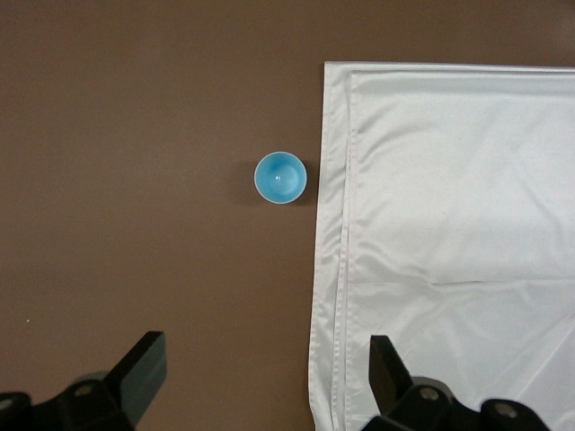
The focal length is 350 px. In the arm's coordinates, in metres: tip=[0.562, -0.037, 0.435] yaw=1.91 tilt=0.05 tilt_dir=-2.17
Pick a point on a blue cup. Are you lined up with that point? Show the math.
Blue cup: pixel (280, 177)
Where the gripper would land: (292, 243)
Gap right in the image ≈ -0.018 m
Gap up in the image ≈ 0.114 m
Image right, in the arm's axes = (cos(yaw), sin(yaw)) = (cos(1.91), sin(1.91)) = (-0.333, 0.943)
Image up, in the arm's axes = (-sin(yaw), cos(yaw)) = (-0.943, -0.333)
Move = gap right × image right + gap up × image up = -0.018 × (-0.333, 0.943) + 0.114 × (-0.943, -0.333) = (-0.102, -0.055) m
Goal = tip + move = (0.562, -0.037) + (-0.102, -0.055) = (0.460, -0.092) m
Distance to move = √((-0.102)² + (-0.055)²) = 0.116 m
Lined up (within 0.02 m)? 0.116 ≥ 0.02, so no
